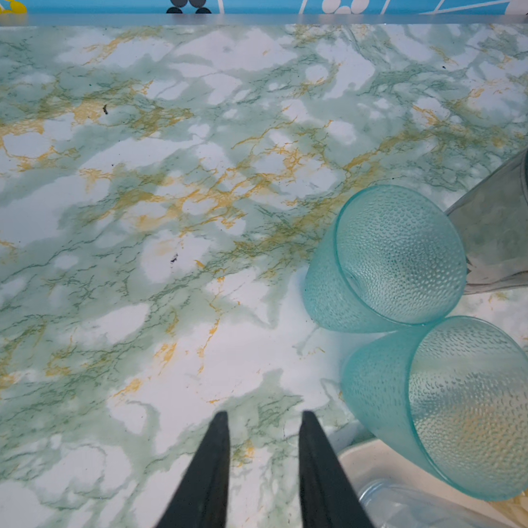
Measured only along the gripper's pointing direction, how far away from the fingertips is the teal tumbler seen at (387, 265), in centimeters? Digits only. 9.2
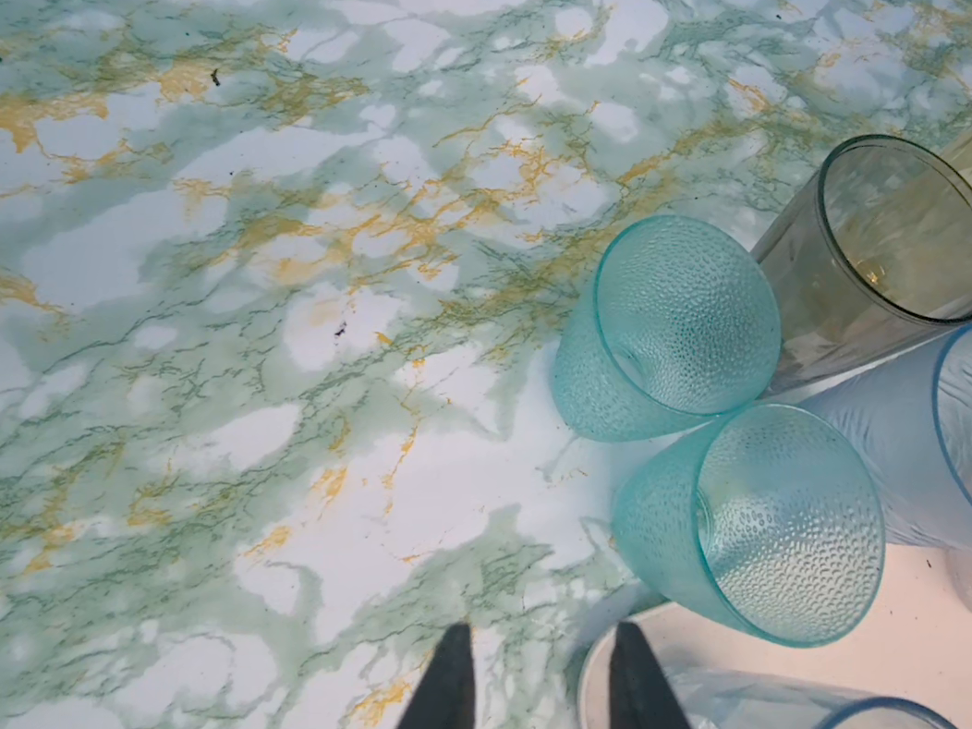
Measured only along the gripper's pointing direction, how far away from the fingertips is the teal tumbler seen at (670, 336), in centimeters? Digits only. 14.6
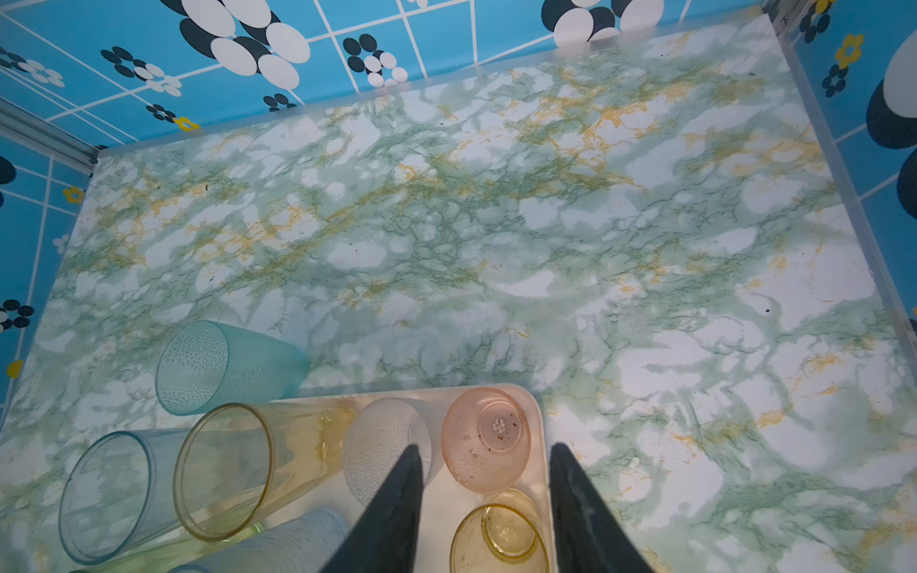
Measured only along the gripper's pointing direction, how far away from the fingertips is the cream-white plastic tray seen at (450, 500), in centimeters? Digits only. 13.2
